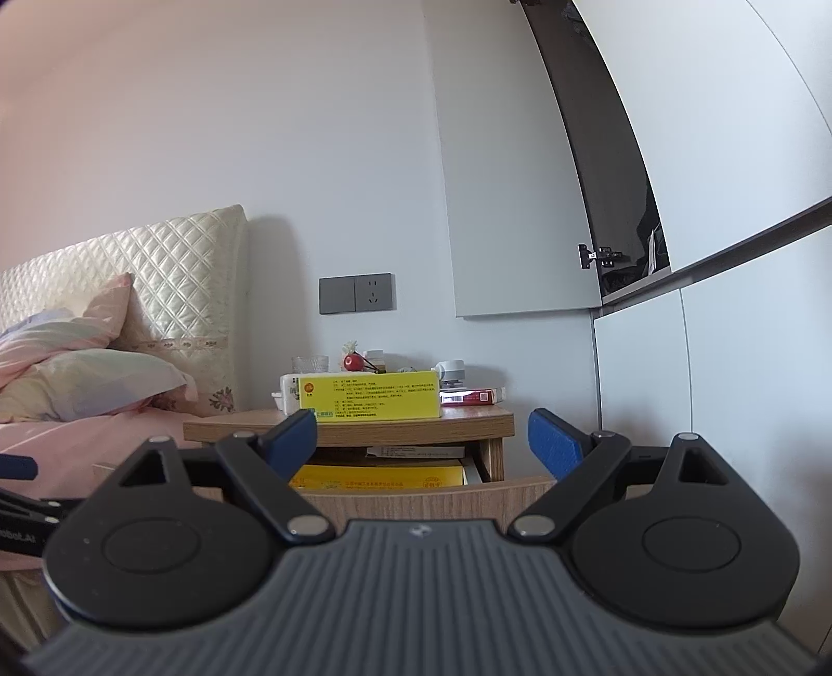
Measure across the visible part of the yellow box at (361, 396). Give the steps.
Real span ≈ 16.3 cm
Edge pixels: (299, 399), (438, 394)
Apparent span = √((438 - 299)² + (399 - 394)²) = 139 px
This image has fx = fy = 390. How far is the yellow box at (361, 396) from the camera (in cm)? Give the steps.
Depth = focal length × real span / apparent span = 390 × 16.3 / 139 = 45.7 cm
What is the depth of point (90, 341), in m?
0.581
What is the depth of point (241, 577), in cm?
4.1
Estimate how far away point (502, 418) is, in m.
0.401
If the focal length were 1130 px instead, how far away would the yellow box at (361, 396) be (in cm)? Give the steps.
Depth = focal length × real span / apparent span = 1130 × 16.3 / 139 = 132.5 cm
